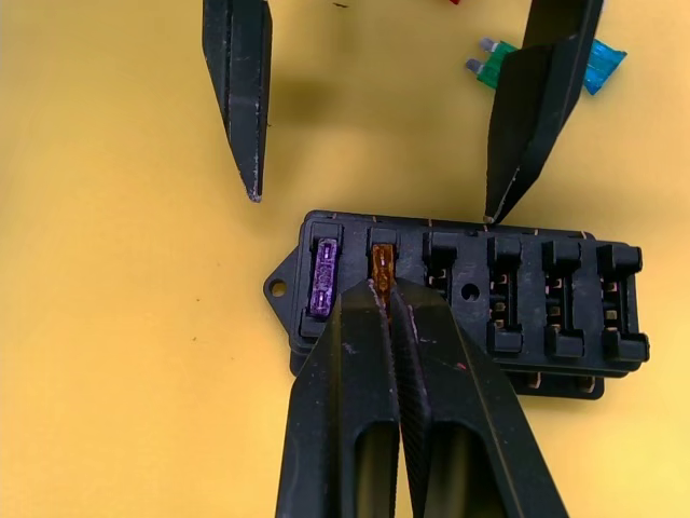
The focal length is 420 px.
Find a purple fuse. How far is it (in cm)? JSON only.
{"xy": [322, 280], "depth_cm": 10.9}
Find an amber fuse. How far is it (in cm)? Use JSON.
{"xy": [380, 262], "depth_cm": 10.9}
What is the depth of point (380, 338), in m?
0.07
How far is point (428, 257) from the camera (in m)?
0.11
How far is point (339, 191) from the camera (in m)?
0.14
